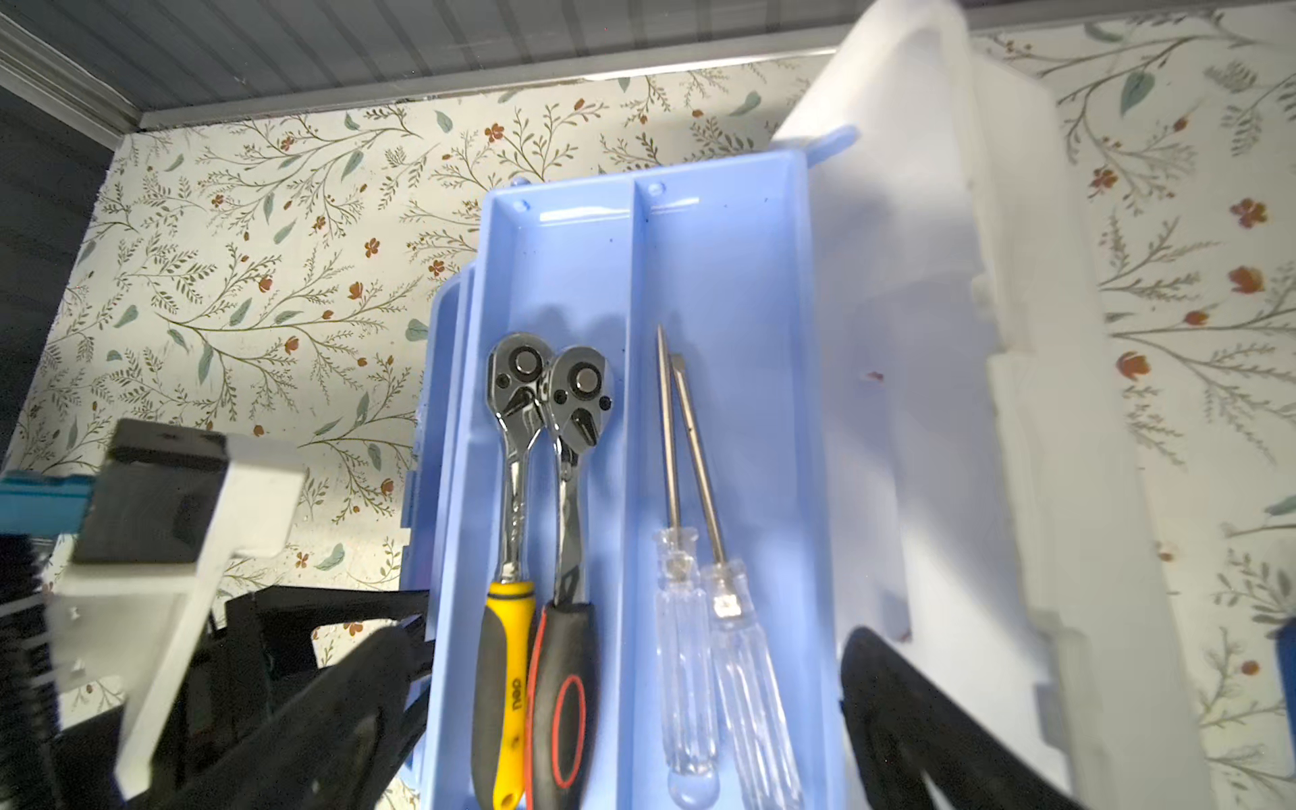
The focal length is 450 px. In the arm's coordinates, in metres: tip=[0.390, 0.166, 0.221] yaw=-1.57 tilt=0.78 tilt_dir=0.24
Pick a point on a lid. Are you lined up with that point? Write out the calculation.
Lid: at (1055, 532)
Where the gripper would land if it went straight down: (657, 616)
Gap right in the image ≈ 0.086 m
Gap up in the image ≈ 0.022 m
Image right, in the arm's axes = (cos(yaw), sin(yaw)) = (cos(-1.57), sin(-1.57)) = (0.001, -1.000)
Image up, in the arm's axes = (-sin(yaw), cos(yaw)) = (1.000, 0.001)
Move = gap right * image right + gap up * image up = 0.086 * (0.001, -1.000) + 0.022 * (1.000, 0.001) = (0.022, -0.086) m
Target = tip + move = (0.390, 0.166) + (0.022, -0.086) = (0.412, 0.080) m
Length of the move = sqrt(0.022^2 + (-0.086)^2) = 0.089 m
Lined up (within 0.02 m)? 0.089 >= 0.02, so no
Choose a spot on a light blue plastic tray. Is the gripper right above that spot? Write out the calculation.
Light blue plastic tray: at (618, 254)
Where the gripper would land if it went straight down: (657, 616)
Gap right in the image ≈ -0.013 m
Gap up in the image ≈ 0.122 m
Image right, in the arm's axes = (cos(yaw), sin(yaw)) = (cos(-1.57), sin(-1.57)) = (0.001, -1.000)
Image up, in the arm's axes = (-sin(yaw), cos(yaw)) = (1.000, 0.001)
Move = gap right * image right + gap up * image up = -0.013 * (0.001, -1.000) + 0.122 * (1.000, 0.001) = (0.122, 0.013) m
Target = tip + move = (0.390, 0.166) + (0.122, 0.013) = (0.512, 0.179) m
Length of the move = sqrt(0.122^2 + 0.013^2) = 0.123 m
Lined up (within 0.02 m)? 0.123 >= 0.02, so no
